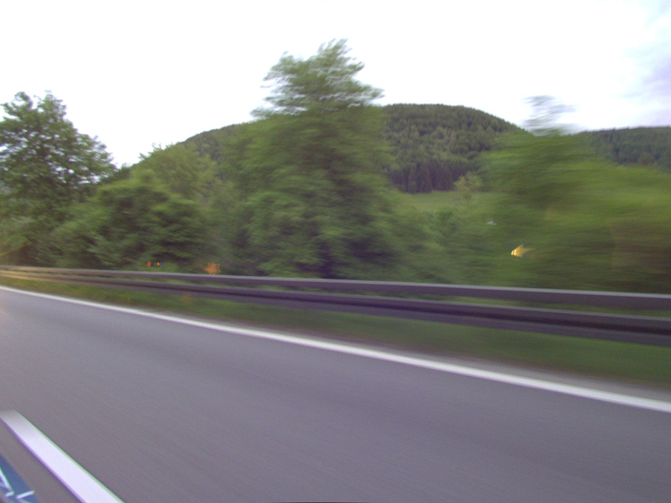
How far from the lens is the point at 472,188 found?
7911cm

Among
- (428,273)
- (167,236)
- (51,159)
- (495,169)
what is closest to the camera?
(495,169)

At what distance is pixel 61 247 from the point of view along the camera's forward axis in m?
29.1

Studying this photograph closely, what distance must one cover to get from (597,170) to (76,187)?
1473 inches

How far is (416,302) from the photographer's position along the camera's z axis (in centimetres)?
660

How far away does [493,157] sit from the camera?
13.1m

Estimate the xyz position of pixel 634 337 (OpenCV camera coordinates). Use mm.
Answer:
(3408, 956, 4878)

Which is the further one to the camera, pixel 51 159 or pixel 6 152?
pixel 51 159

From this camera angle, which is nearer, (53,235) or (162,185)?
(162,185)

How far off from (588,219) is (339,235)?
13210 mm

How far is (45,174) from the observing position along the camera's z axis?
32.7 m

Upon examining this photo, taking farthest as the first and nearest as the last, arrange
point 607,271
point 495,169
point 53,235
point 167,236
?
point 53,235 > point 167,236 > point 495,169 > point 607,271

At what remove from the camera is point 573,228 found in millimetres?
11011

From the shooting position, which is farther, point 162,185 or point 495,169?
point 162,185

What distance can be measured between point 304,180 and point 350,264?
5503 mm

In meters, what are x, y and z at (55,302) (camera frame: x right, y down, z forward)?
(-9.93, 1.75, 14.52)

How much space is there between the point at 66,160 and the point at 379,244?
2844 centimetres

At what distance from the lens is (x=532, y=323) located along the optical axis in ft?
18.6

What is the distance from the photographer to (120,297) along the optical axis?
44.0 ft

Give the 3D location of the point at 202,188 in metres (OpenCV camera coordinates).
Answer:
(-19.39, -8.88, 60.17)

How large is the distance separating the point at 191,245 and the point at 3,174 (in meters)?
22.1

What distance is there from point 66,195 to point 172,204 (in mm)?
18500

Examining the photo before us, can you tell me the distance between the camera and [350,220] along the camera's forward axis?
24.9 meters
